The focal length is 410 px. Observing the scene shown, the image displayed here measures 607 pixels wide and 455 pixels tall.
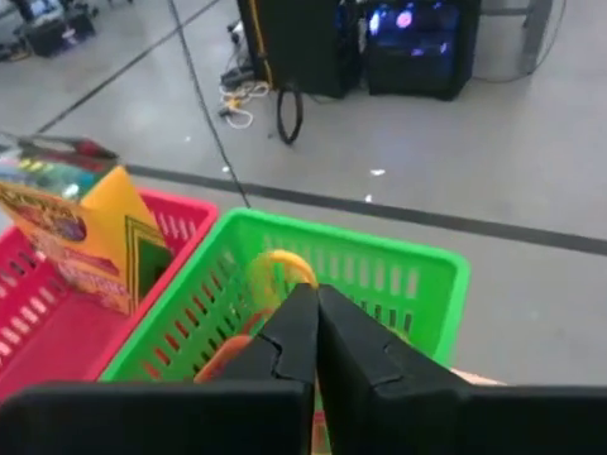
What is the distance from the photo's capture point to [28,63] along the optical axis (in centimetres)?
358.7

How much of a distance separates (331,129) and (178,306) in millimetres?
2030

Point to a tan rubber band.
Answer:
(277, 269)

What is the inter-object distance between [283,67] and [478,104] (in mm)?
1035

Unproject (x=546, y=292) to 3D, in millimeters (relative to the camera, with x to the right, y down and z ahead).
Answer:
(753, 202, 1301)

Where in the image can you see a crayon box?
[82,228]

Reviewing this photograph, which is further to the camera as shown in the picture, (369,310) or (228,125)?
(228,125)

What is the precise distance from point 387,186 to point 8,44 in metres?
4.083

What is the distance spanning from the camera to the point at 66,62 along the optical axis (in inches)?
136.20

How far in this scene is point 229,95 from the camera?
2531 millimetres

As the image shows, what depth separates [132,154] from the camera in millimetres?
2230

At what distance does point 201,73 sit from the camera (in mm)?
2848

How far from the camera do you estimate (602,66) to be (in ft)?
7.109

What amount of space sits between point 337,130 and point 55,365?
6.547 ft

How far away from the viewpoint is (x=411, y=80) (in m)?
2.182

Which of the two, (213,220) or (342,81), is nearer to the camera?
(213,220)

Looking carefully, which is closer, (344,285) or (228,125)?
(344,285)

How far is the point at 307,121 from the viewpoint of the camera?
7.230 feet

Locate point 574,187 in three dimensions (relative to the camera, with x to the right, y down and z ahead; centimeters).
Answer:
(103.0, -15.1, 160.2)
